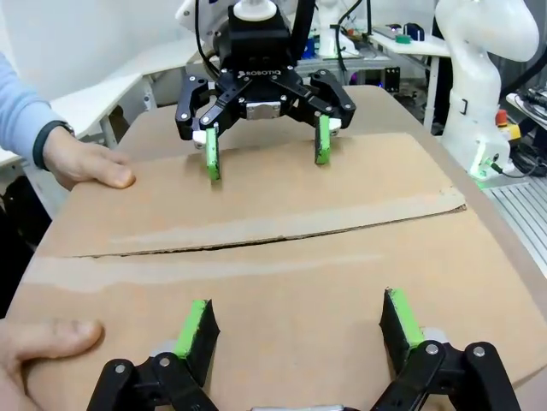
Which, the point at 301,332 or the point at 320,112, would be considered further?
the point at 320,112

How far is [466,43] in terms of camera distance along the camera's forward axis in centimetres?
47.7

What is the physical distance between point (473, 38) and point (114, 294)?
70.1 centimetres

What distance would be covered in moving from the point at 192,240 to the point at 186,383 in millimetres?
131

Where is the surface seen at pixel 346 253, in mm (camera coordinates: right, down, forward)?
(51, 27, 194)

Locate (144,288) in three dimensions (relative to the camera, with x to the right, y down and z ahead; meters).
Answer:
(-0.075, 0.047, 0.177)

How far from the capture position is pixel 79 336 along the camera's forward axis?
0.456 ft

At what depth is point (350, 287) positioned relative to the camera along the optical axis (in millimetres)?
171

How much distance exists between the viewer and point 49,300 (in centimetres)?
16.5

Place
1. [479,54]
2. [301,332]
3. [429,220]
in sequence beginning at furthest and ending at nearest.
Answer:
[479,54], [429,220], [301,332]

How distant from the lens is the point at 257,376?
0.430 ft

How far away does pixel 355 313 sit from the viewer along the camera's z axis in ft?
0.508

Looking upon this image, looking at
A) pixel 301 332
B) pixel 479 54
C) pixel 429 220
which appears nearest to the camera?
pixel 301 332

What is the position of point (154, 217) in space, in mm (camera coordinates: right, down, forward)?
(-88, 4, 232)

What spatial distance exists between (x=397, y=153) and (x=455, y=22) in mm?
461

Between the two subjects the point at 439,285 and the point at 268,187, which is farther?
the point at 268,187

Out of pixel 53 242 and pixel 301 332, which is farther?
pixel 53 242

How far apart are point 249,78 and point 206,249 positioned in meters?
0.172

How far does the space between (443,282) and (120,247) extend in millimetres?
215

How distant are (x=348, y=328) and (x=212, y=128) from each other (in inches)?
7.58

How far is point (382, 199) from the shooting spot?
0.764 ft

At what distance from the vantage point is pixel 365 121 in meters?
0.582

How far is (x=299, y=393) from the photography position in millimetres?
123
